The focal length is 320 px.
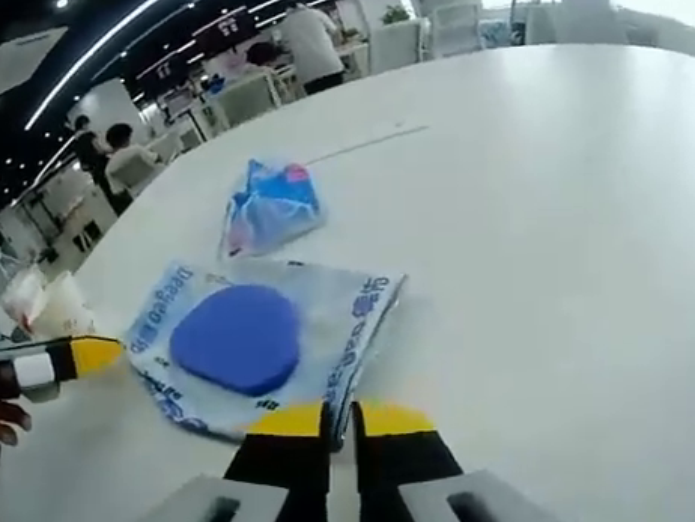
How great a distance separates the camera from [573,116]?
0.28 metres

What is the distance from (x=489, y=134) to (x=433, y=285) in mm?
223

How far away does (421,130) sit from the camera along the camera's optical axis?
1.207 ft

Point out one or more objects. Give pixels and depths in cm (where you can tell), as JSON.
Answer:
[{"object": "white table", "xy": [575, 212], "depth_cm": 18.0}, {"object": "clear printed bag", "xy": [304, 307]}]

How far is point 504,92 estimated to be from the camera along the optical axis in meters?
0.40

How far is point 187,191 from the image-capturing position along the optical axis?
540mm

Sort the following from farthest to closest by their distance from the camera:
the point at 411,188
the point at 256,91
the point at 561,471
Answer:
the point at 256,91, the point at 411,188, the point at 561,471

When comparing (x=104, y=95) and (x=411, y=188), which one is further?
(x=104, y=95)

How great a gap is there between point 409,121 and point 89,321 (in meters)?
0.46

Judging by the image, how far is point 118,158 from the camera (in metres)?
2.06

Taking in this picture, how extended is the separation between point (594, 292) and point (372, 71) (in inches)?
54.28

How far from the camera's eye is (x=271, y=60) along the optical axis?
6.358 feet

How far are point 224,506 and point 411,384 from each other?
0.11m

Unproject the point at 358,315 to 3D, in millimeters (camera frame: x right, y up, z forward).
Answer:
(6, -28, 164)

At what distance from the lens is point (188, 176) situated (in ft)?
2.09

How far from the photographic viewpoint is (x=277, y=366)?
161 millimetres

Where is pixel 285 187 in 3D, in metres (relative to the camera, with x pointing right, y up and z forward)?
(-0.058, 0.069, 0.286)

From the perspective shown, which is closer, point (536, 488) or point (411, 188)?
point (536, 488)
